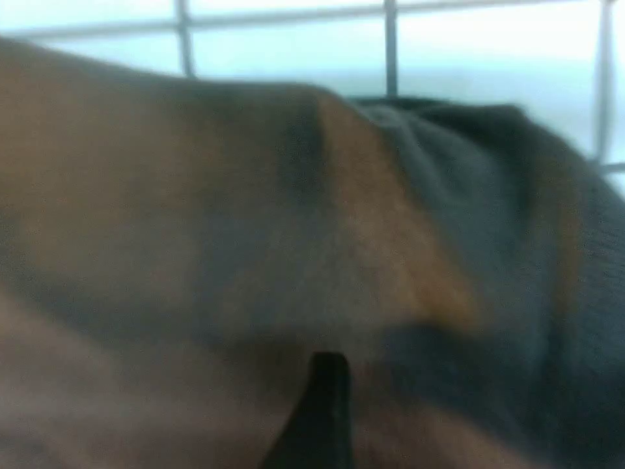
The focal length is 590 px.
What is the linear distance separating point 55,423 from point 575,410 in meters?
0.125

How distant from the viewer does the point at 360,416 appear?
0.455ft

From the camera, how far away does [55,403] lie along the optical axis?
0.478ft

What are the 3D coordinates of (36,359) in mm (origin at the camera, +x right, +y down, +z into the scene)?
(-68, 31, 144)

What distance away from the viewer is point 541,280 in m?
0.131

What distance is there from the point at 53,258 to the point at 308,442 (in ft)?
0.288

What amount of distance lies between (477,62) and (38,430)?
0.136 meters

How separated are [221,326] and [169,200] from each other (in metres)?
0.032

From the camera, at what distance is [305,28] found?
12.9 cm

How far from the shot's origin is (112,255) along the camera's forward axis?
0.140 meters

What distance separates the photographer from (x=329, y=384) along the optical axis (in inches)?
3.80

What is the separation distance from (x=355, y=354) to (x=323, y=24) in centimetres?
7.4

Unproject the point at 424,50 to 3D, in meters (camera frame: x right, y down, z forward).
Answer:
(0.024, -0.039, 0.126)

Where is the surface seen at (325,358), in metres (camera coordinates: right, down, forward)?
(0.002, 0.023, 0.108)

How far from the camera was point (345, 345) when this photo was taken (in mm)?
137

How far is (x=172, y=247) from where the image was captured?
0.456ft

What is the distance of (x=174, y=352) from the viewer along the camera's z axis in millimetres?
143

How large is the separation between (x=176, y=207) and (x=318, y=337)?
0.045 m
